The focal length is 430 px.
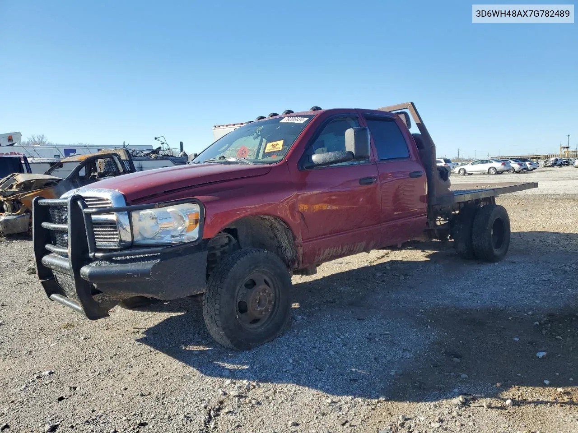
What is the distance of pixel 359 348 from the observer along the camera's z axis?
338cm

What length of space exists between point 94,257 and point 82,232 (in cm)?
23

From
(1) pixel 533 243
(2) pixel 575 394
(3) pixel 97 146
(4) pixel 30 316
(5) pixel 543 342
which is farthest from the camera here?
(3) pixel 97 146

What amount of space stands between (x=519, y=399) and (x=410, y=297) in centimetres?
202

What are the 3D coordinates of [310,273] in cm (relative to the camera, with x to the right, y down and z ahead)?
(21, 56, 420)

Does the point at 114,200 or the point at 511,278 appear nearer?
the point at 114,200

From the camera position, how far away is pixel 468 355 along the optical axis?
10.6ft

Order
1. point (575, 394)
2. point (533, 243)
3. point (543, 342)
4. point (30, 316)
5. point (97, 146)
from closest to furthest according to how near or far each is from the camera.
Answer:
point (575, 394)
point (543, 342)
point (30, 316)
point (533, 243)
point (97, 146)

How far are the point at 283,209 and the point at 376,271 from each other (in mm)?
2614

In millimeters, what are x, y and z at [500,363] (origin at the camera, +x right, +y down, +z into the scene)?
(1531, 1064, 3090)

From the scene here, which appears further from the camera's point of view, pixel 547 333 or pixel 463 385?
pixel 547 333

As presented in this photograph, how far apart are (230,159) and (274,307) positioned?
1.49 meters

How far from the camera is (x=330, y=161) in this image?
148 inches

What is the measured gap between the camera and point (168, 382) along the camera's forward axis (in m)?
2.94

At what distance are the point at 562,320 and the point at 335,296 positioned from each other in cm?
213

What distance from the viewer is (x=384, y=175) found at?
4465 mm

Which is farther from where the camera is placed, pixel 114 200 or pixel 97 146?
pixel 97 146

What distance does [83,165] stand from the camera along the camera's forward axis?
9844 millimetres

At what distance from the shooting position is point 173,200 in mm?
2967

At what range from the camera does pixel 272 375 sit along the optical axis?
118 inches

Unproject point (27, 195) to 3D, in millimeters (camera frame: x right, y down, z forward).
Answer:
(-5913, -485, 9648)

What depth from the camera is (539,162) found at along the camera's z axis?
190ft

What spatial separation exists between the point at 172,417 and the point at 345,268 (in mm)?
3793
